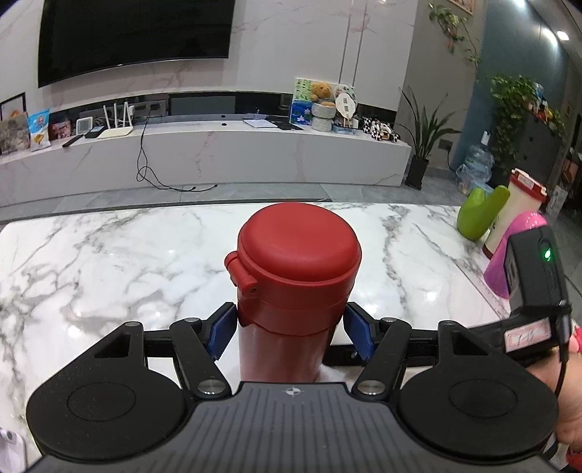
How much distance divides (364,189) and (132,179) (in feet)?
4.467

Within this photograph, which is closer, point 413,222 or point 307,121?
point 413,222

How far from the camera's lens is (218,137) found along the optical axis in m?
1.273

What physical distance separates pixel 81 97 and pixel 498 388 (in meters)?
1.879

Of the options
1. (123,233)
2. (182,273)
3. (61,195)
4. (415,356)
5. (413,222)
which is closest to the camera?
(415,356)

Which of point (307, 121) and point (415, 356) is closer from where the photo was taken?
point (415, 356)

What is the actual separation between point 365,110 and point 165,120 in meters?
1.263

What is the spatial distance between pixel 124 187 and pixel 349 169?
51.55 inches

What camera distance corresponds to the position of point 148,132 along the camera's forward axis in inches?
45.67

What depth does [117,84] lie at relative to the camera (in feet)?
3.637

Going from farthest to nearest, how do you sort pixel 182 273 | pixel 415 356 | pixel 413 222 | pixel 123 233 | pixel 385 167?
pixel 385 167
pixel 413 222
pixel 123 233
pixel 182 273
pixel 415 356

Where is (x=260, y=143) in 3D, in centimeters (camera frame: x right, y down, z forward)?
(-16.7, -52.5, 135.5)

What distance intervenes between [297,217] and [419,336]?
0.247ft

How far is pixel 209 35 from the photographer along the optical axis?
1.047 metres

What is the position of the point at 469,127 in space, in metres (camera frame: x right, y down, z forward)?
(1.533, -1.000, 1.827)

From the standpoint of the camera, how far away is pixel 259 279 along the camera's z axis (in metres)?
0.109

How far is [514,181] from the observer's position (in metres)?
0.372

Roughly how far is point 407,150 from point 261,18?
1217mm

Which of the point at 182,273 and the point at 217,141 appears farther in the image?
the point at 217,141

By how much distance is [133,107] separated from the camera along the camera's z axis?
1.209 m

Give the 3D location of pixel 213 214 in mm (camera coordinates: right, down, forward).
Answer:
(-134, -49, 448)

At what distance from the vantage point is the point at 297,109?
1492mm

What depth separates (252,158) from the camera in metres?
1.395
